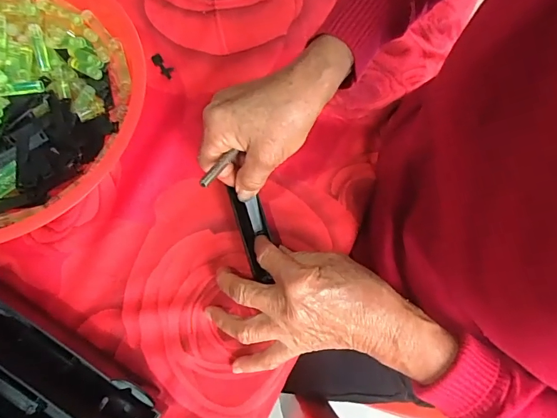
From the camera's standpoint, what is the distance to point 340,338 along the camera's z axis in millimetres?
295

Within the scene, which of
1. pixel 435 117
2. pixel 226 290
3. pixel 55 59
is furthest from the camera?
pixel 55 59

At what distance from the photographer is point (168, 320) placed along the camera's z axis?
344mm

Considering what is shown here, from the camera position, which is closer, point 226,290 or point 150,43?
point 226,290

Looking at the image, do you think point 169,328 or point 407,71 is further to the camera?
point 407,71

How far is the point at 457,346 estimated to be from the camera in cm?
28.1

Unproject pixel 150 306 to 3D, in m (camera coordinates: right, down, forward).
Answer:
(-0.108, 0.082, 0.347)

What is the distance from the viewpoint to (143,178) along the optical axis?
377mm

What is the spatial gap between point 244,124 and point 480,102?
0.491 ft

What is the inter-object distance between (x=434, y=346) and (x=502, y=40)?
193 mm

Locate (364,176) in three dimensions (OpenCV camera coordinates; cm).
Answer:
(7.9, -3.0, 38.0)

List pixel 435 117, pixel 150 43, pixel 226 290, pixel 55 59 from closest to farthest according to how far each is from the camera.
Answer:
pixel 435 117 < pixel 226 290 < pixel 55 59 < pixel 150 43

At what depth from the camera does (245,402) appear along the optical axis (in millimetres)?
331

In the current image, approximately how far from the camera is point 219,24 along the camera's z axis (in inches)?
16.74

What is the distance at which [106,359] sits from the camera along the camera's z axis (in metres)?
0.33

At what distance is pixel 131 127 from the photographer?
0.32m

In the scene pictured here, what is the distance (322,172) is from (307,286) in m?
0.13

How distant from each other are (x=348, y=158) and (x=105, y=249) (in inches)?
9.14

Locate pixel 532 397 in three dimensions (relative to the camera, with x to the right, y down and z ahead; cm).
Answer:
(16.5, 12.2, 26.8)

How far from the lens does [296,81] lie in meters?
0.28

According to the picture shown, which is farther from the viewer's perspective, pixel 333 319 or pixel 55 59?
pixel 55 59

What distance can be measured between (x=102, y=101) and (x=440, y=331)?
32.8 centimetres

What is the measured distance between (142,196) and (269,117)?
15.5 centimetres
